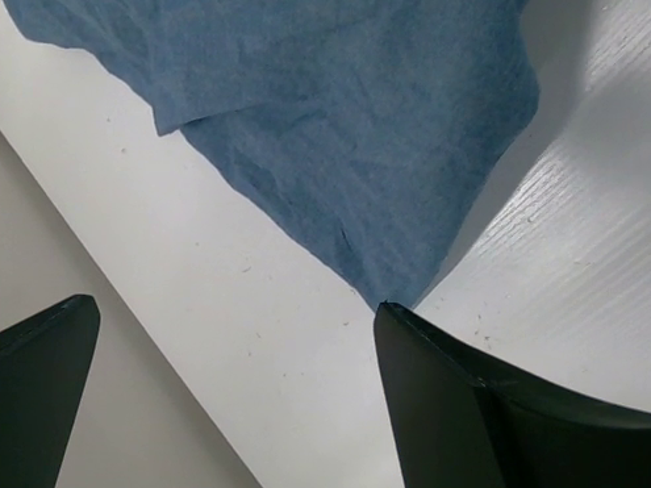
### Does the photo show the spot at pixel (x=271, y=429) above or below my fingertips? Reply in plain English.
The spot at pixel (x=271, y=429) appears below the fingertips in the photo.

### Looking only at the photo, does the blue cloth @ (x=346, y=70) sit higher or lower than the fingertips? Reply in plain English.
In the photo, the blue cloth @ (x=346, y=70) appears higher than the fingertips.

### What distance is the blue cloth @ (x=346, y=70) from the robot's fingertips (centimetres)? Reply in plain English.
Distance is 14.0 cm.

